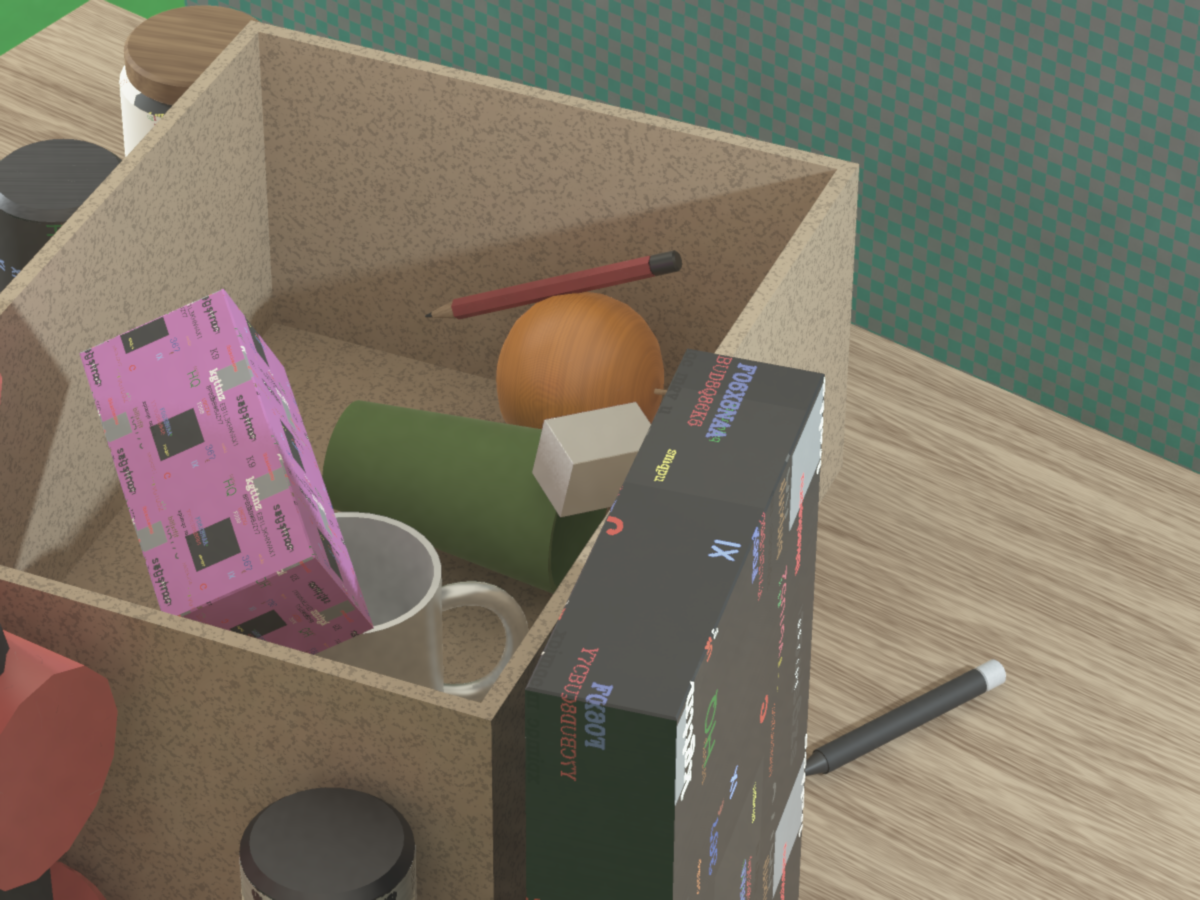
<question>Calculate the distance from the box at [224, 479] to the block at [588, 456]. I need it in meters. Number only.</question>
<answer>0.19</answer>
<question>For this image, determine the depth of the marker at [905, 718]. I need it in meters. Number only.</question>
<answer>1.75</answer>
<question>How far does the box at [224, 479] lie from the point of view of this shot, in meters? Number only.</question>
<answer>1.61</answer>
<question>Say the depth of the pencil at [561, 286]. I need it in meters. Number only.</question>
<answer>1.84</answer>
<question>Check: the block at [588, 456] nearer than 0.9 meters to camera? Yes or no?</question>
<answer>no</answer>
<question>Now find how far the pencil at [561, 286] is from pixel [363, 856]. I need it in meters. Number only.</question>
<answer>0.39</answer>
